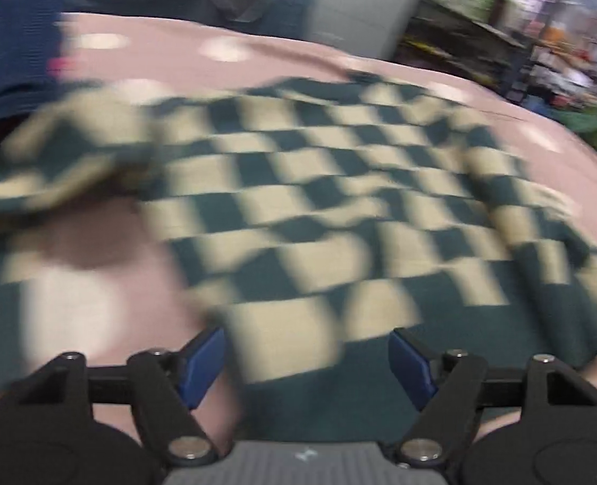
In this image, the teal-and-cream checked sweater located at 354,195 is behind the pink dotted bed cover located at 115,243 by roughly 96 mm.
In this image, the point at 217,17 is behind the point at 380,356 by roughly 632 mm.
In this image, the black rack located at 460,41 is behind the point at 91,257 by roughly 703 mm.
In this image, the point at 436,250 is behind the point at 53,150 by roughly 82 mm.
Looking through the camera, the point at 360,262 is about 290 mm away.
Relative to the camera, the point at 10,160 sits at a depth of 245 mm.
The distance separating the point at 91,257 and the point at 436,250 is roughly 270 mm.
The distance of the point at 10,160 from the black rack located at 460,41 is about 1108 mm.
